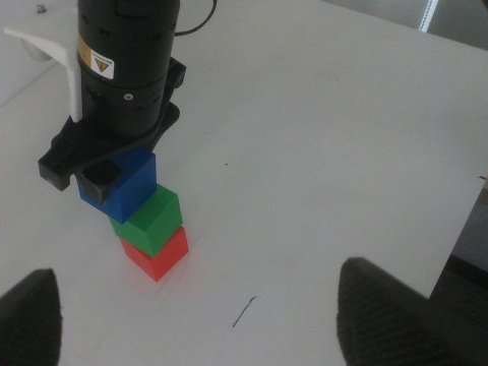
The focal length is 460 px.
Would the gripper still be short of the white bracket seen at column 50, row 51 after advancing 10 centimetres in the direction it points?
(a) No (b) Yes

b

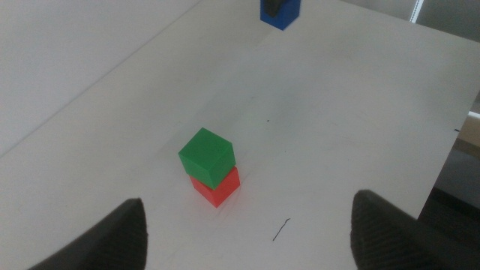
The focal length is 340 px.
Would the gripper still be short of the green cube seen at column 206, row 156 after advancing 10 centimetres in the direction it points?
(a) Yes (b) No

a

